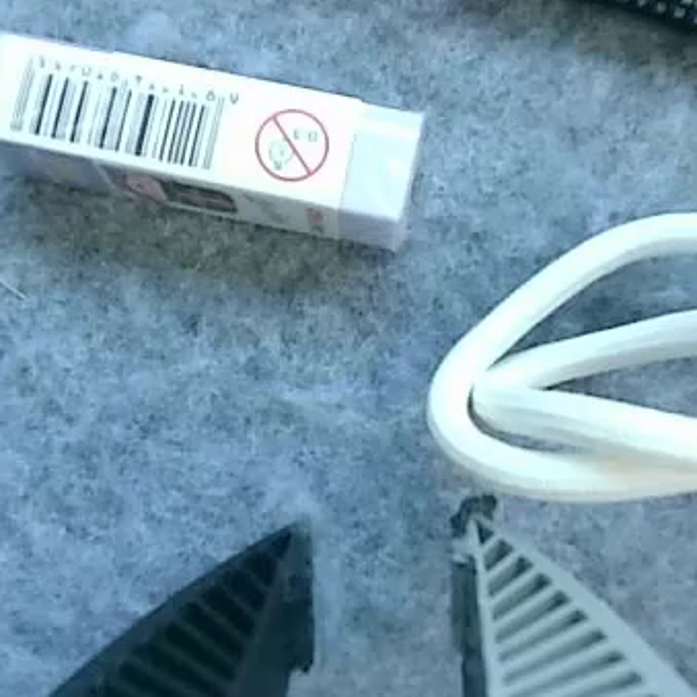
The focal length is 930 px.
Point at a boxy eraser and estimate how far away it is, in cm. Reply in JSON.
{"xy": [196, 140], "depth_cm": 12.3}
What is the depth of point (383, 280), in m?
0.140
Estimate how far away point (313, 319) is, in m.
0.140
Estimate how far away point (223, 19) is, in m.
0.143
